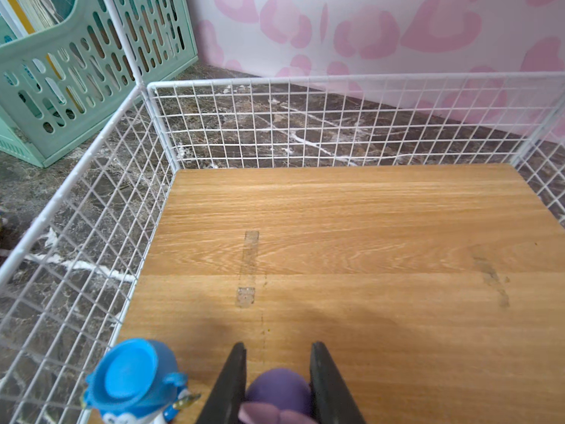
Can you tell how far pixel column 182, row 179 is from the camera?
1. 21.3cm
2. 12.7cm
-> 1
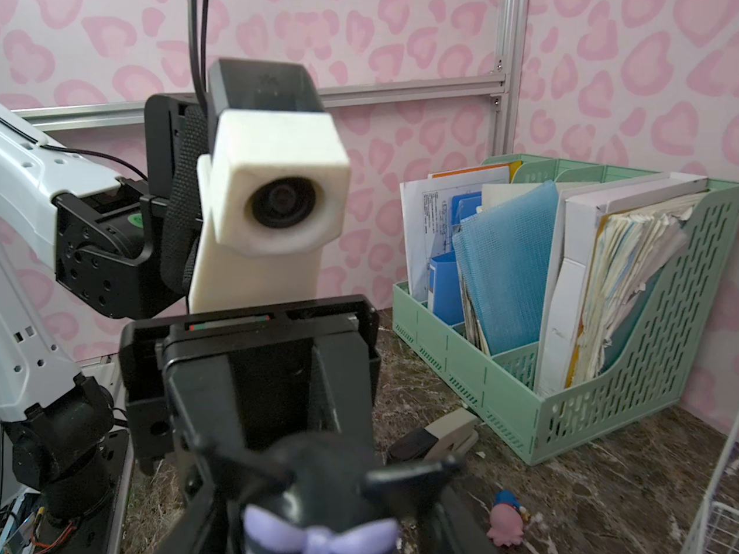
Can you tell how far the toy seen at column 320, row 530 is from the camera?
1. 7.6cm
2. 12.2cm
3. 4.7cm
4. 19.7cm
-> 1
